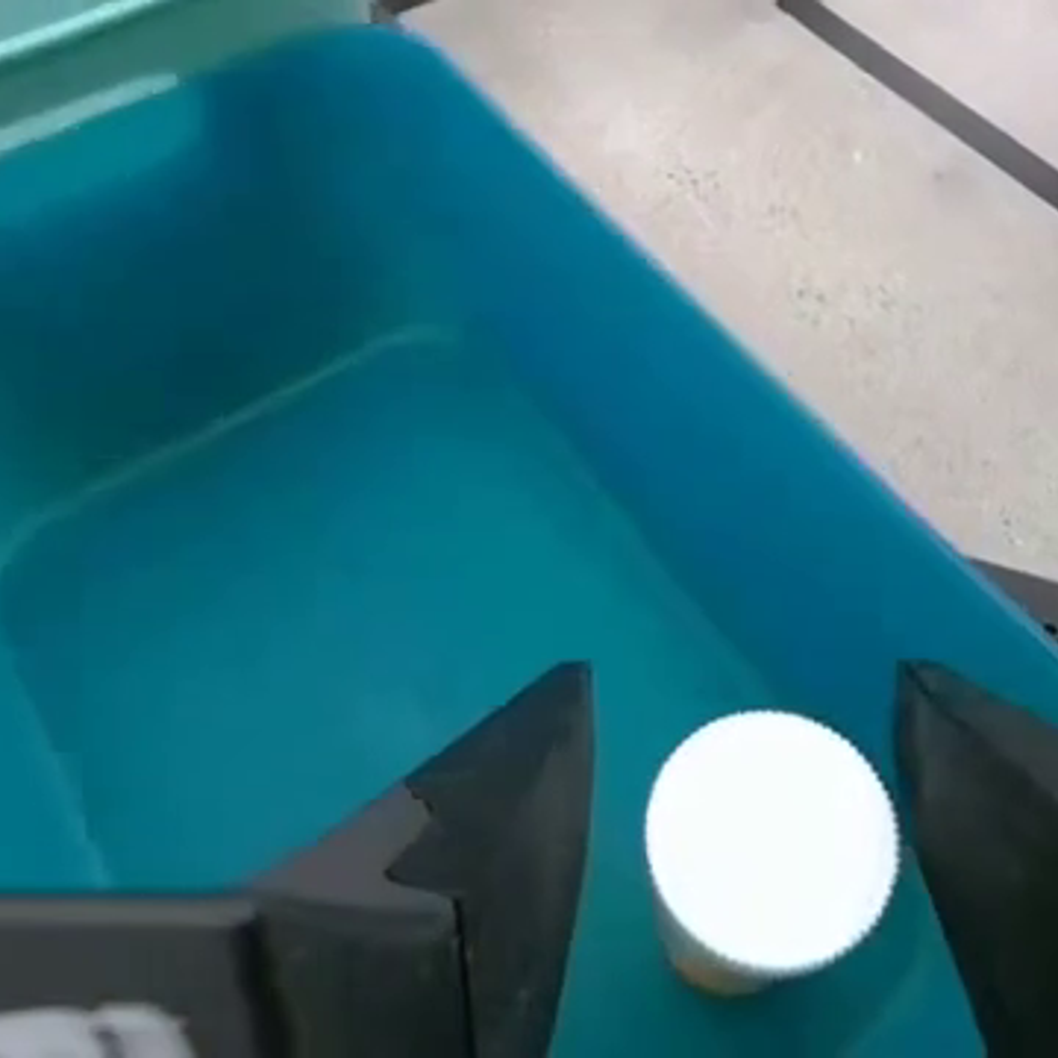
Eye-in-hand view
Question: How wide does the medicine bottle measure?
Answer: I'd put it at 2.5 cm.

Question: Camera-to-medicine bottle range?
Answer: That's 9.3 cm.

